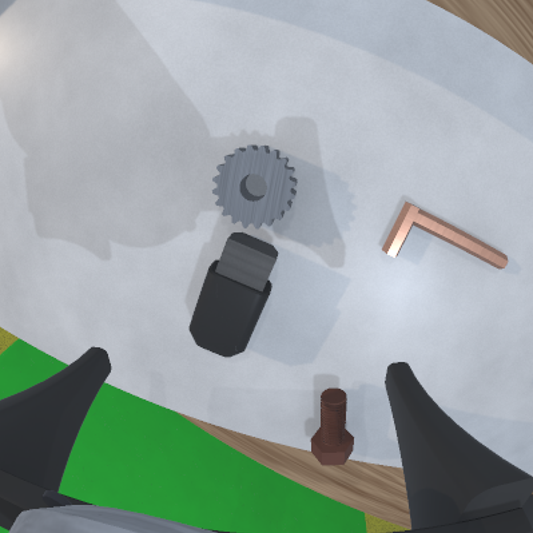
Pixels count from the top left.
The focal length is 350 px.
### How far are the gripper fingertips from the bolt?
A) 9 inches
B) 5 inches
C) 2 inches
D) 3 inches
D

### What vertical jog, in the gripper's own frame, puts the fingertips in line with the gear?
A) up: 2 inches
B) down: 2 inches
A

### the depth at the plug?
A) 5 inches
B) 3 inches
A

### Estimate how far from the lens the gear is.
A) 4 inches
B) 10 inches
A

